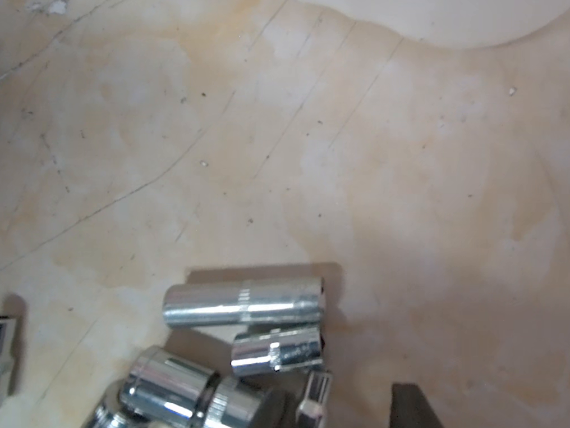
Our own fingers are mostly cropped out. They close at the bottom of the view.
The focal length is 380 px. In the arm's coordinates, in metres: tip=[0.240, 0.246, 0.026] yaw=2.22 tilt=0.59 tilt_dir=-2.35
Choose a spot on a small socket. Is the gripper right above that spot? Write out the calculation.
Small socket: pixel (312, 406)
Where the gripper would land: (346, 389)
Offset right in the image ≈ -0.009 m
Offset up in the image ≈ -0.002 m
Image right, in the arm's axes = (cos(yaw), sin(yaw)) = (cos(2.22), sin(2.22)) = (-0.605, 0.797)
Image up, in the arm's axes = (-sin(yaw), cos(yaw)) = (-0.797, -0.605)
Move = offset right * image right + offset up * image up = -0.009 * (-0.605, 0.797) + (-0.002) * (-0.797, -0.605) = (0.007, -0.006) m
New position = tip + move = (0.240, 0.246) + (0.007, -0.006) = (0.247, 0.240) m
Distance to move = sqrt(0.007^2 + (-0.006)^2) = 0.009 m
Lined up (within 0.02 m)? 0.009 < 0.02, so yes
